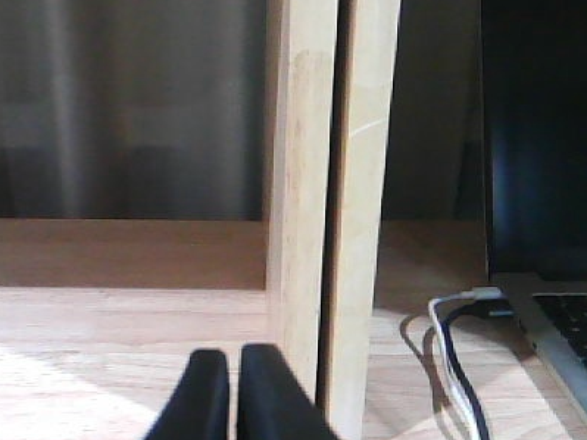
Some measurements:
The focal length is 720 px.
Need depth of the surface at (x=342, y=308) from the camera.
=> 330 millimeters
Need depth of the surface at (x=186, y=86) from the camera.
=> 655 millimeters
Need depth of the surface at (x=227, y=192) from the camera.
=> 690 millimeters
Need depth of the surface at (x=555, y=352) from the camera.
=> 438 millimeters
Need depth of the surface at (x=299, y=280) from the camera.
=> 317 millimeters
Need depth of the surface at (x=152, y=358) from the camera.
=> 427 millimeters
